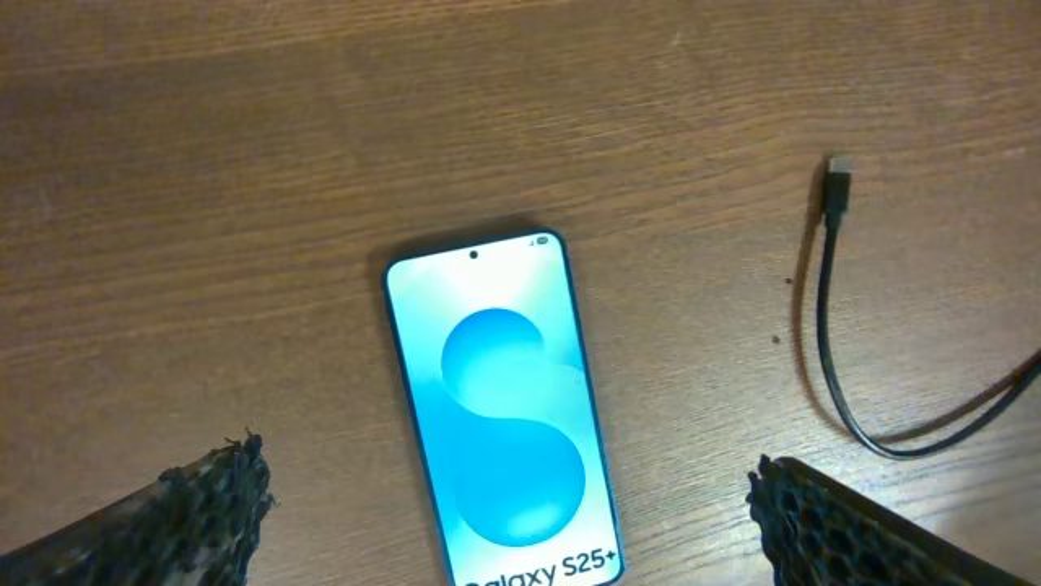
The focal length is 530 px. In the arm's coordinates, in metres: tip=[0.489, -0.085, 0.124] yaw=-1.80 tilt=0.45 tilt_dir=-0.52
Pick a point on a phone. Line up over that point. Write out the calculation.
Phone: pixel (482, 308)
Where the gripper would land: (477, 367)
Error right in the picture: about 0.002 m
Error up in the picture: about 0.025 m
Picture right, in the arm's axes = (cos(yaw), sin(yaw)) = (cos(-1.80), sin(-1.80)) = (-0.227, -0.974)
Picture up, in the arm's axes = (-sin(yaw), cos(yaw)) = (0.974, -0.227)
Move = error right * picture right + error up * picture up = 0.002 * (-0.227, -0.974) + 0.025 * (0.974, -0.227) = (0.024, -0.008) m
Goal = tip + move = (0.489, -0.085) + (0.024, -0.008) = (0.513, -0.093) m
Distance to move = sqrt(0.024^2 + (-0.008)^2) = 0.025 m
Lined up already (within 0.02 m)? 0.025 >= 0.02, so no
